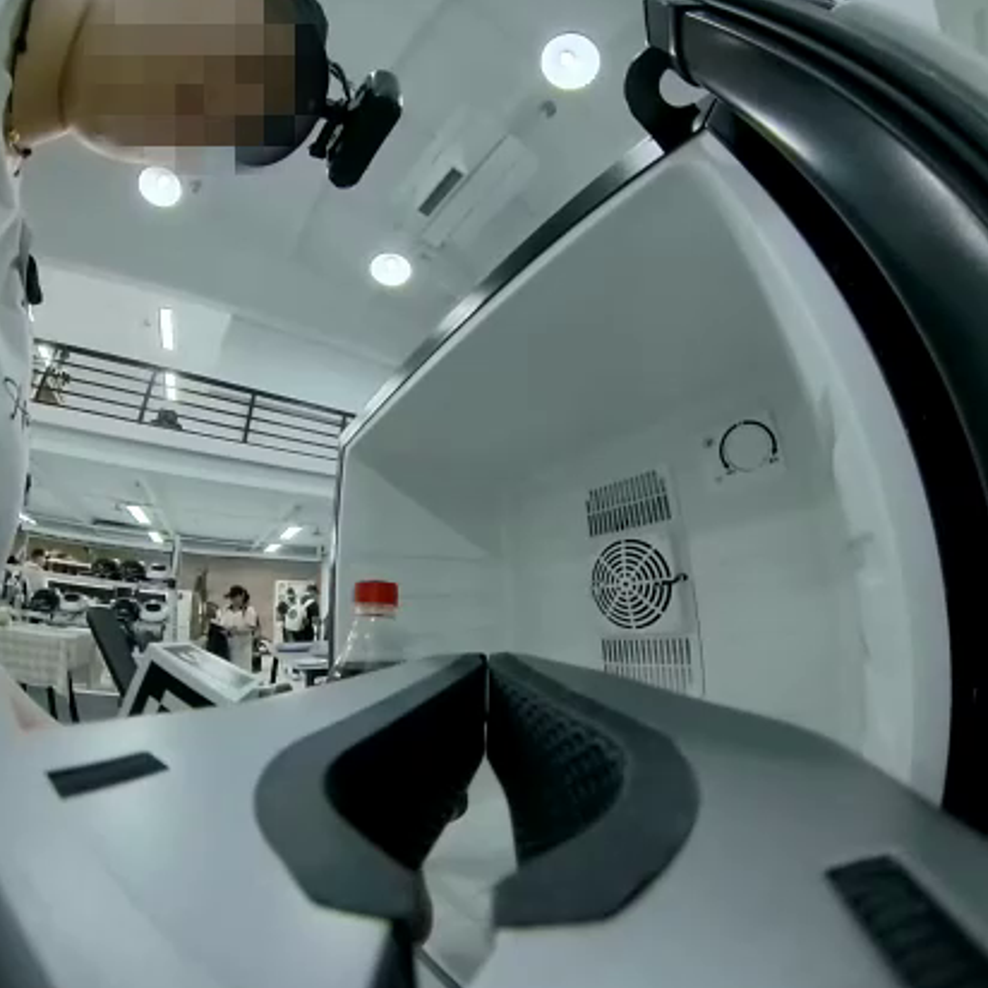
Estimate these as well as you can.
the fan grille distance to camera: 308 mm
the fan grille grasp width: 82 mm
